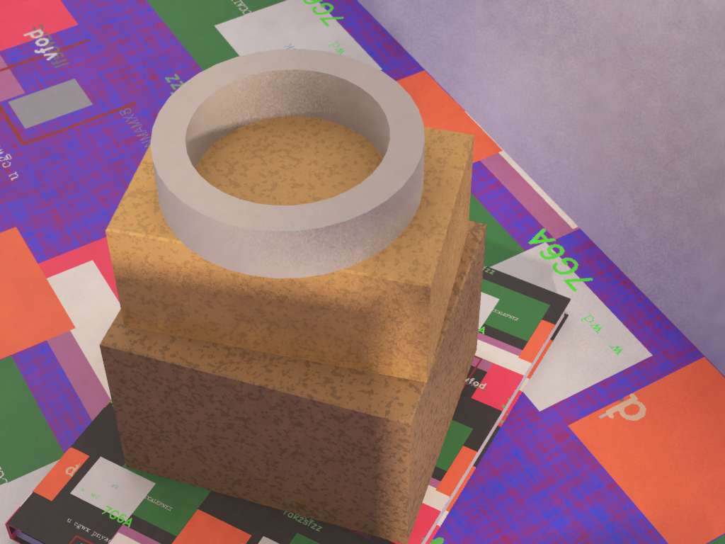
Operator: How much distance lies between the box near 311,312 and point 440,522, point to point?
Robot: Best guess: 13.7 cm.
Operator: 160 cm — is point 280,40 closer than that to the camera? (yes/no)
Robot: Yes
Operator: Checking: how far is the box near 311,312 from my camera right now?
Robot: Depth: 53.3 cm.
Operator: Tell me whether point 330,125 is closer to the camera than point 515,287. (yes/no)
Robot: Yes
